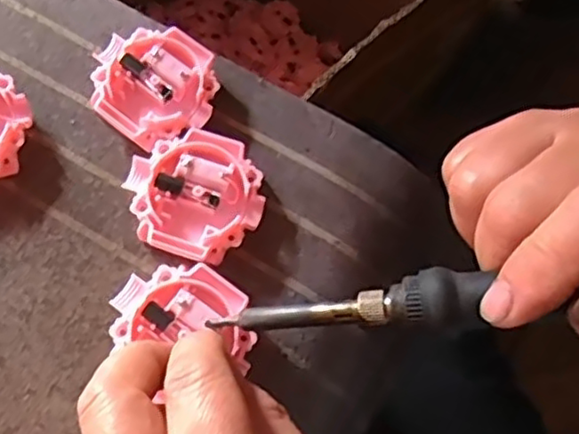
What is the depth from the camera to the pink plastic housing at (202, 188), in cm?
27.7
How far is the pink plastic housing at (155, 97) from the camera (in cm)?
29.4
